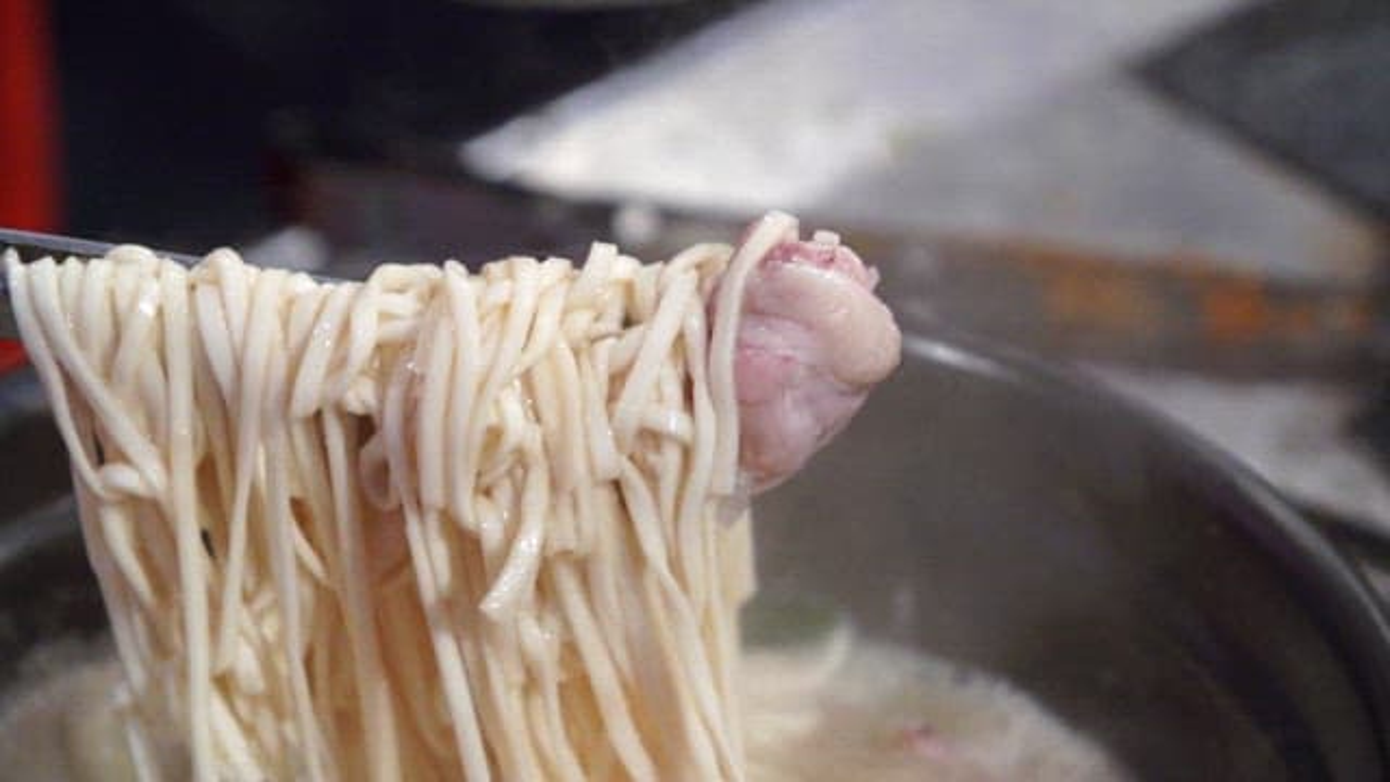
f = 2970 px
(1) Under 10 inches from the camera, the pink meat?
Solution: No.
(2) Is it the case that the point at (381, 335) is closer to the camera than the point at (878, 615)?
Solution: Yes.
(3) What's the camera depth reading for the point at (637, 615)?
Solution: Roughly 19.7 inches.
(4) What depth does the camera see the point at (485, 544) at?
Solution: Roughly 19.1 inches.
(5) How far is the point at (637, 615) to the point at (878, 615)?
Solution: Roughly 5.7 inches.
